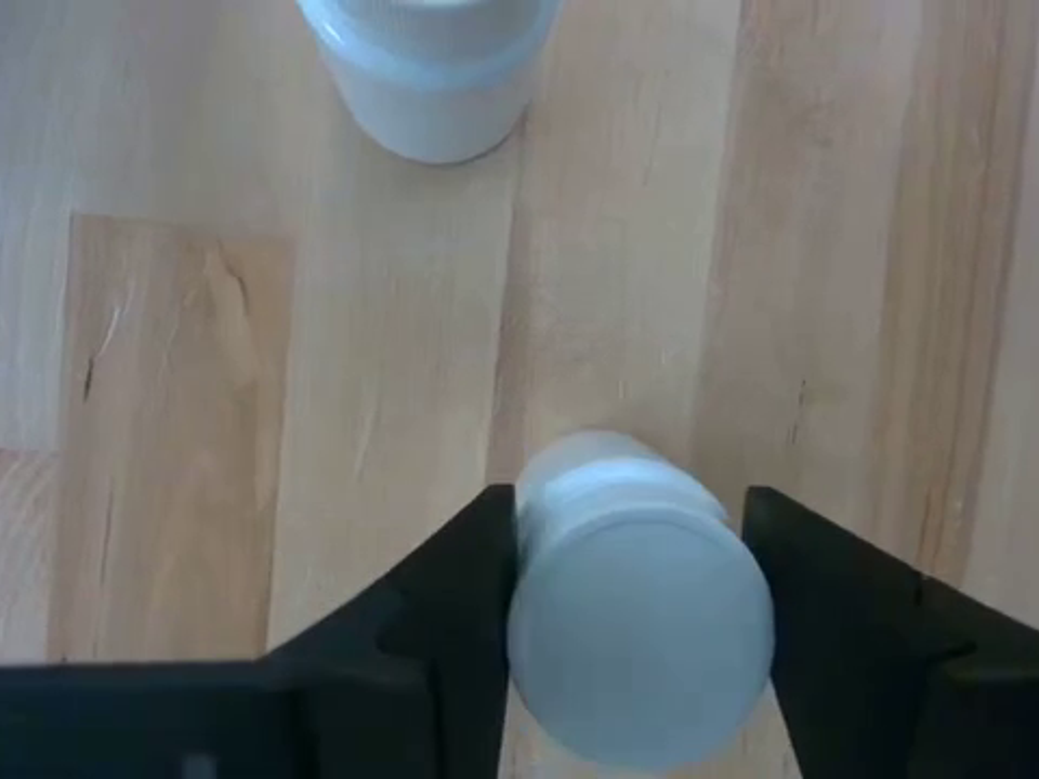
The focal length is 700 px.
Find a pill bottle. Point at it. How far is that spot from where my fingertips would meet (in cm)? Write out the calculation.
Where the fingertips would meet: pixel (633, 520), depth ≈ 11.0 cm
Pill bottle: pixel (639, 630), depth ≈ 8.7 cm
Ahead = object depth − fingertip depth = 8.7 − 11.0 = -2.3 cm
Right of the fingertips ≈ -0.1 cm
Down from the fingertips ≈ 1.0 cm
Straight-line distance = √(ahead² + right² + down²) = √((-2.3)² + (-0.1)² + 1.0²) = 2.5 cm
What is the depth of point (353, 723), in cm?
4.6
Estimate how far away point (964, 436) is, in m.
0.193
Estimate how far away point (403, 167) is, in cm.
15.7
